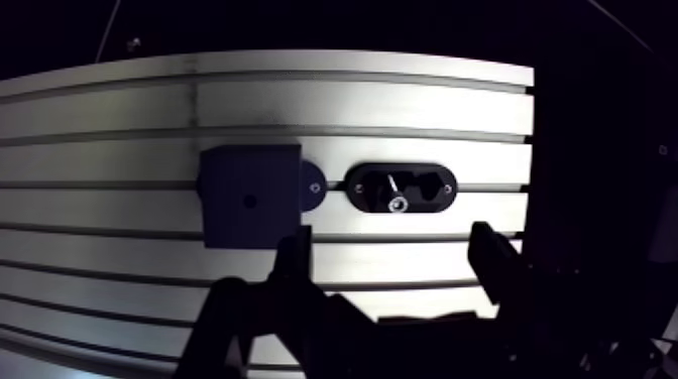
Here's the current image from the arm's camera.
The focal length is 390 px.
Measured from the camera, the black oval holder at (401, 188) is 316 millimeters away.
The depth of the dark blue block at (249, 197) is 282 millimeters.
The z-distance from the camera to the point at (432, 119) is 343 millimeters.
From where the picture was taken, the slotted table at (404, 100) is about 339 millimeters away.
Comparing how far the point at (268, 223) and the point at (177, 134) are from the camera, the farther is the point at (177, 134).
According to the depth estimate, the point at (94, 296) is 370 millimeters from the camera.
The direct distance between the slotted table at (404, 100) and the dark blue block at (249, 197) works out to 164 millimeters.
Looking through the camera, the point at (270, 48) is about 339 millimeters away.
